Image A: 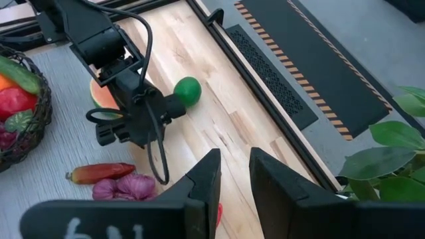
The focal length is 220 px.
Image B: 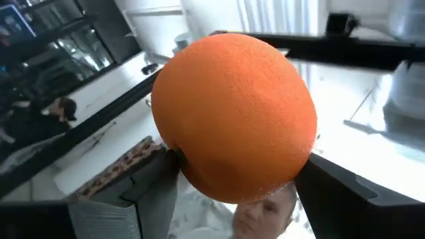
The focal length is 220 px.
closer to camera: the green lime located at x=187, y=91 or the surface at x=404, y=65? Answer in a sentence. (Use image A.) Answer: Depth-wise, of the green lime located at x=187, y=91 and the surface at x=404, y=65, the nearer is the green lime located at x=187, y=91.
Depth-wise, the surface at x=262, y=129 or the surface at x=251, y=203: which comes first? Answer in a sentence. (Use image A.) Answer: Between the surface at x=262, y=129 and the surface at x=251, y=203, the one more in the foreground is the surface at x=251, y=203.
